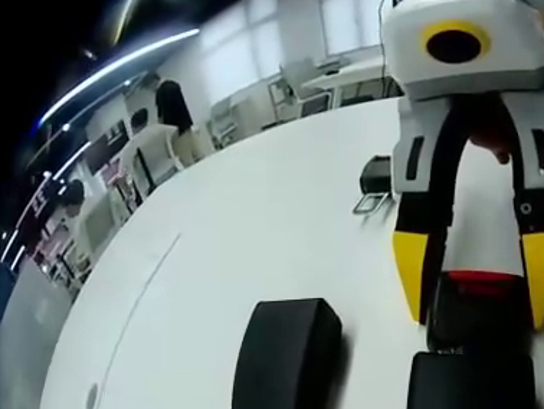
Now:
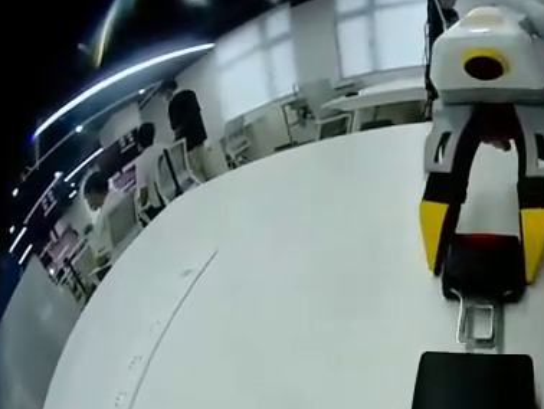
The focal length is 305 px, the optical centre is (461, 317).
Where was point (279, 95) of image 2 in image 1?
[265, 75]
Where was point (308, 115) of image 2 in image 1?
[293, 94]
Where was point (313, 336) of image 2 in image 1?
[229, 289]
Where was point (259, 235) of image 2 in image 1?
[213, 214]
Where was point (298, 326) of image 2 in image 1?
[222, 283]
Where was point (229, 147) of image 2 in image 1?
[216, 130]
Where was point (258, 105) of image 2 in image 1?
[244, 86]
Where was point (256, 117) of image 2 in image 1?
[243, 98]
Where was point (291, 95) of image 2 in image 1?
[277, 75]
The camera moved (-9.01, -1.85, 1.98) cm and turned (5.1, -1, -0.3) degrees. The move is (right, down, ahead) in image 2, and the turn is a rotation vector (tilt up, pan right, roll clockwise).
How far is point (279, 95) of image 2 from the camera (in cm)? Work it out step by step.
In image 1: (265, 75)
Lens distortion: too large to triangulate
Depth ≈ 244.5 cm
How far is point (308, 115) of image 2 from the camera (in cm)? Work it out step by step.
In image 1: (293, 94)
Lens distortion: too large to triangulate
Depth ≈ 266.2 cm
